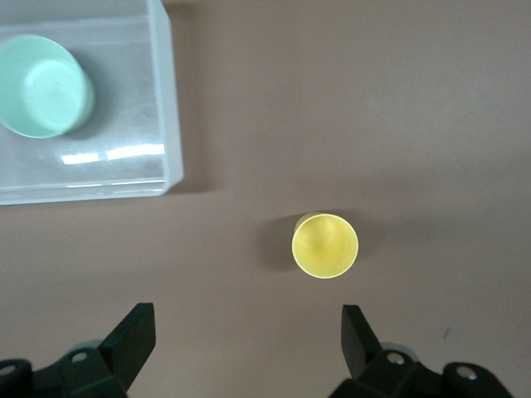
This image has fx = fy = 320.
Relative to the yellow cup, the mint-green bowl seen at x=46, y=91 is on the left in the image.
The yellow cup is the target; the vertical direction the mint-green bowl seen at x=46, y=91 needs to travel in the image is down.
